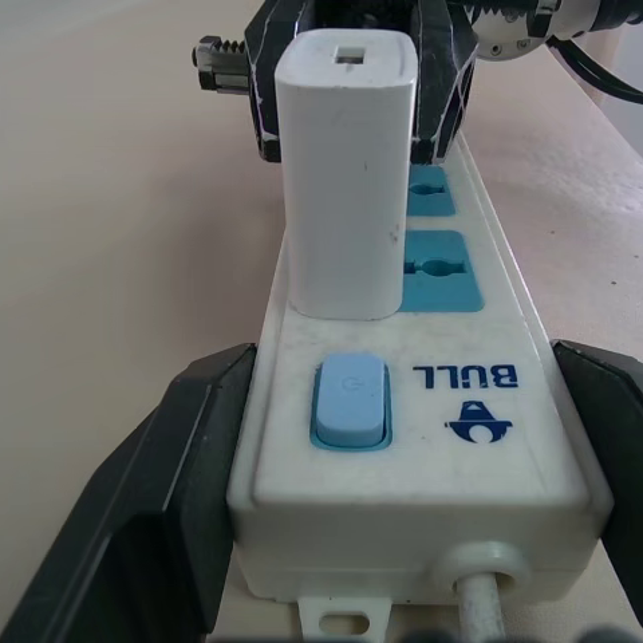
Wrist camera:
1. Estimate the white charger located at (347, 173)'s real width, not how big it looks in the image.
0.021 metres
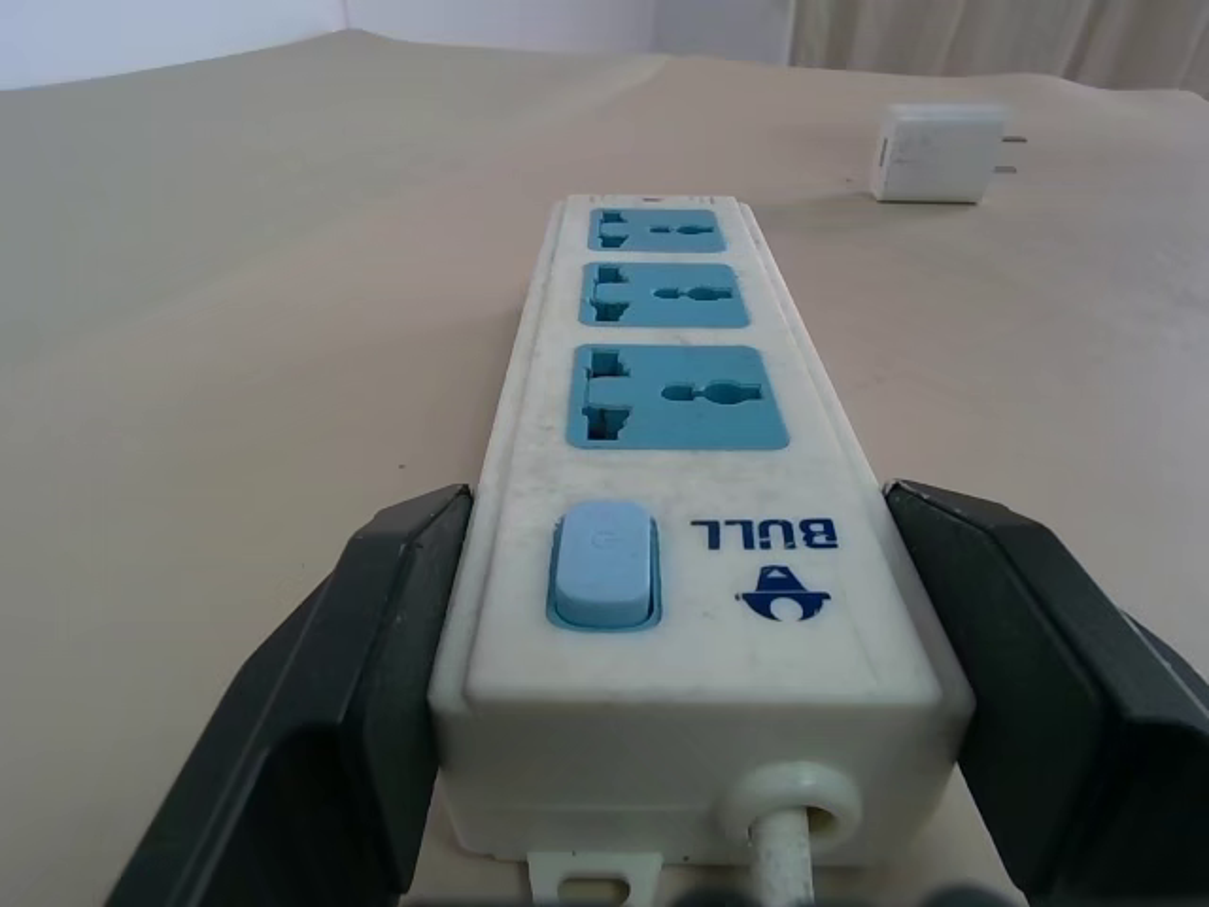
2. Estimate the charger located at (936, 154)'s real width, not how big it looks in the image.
0.048 metres
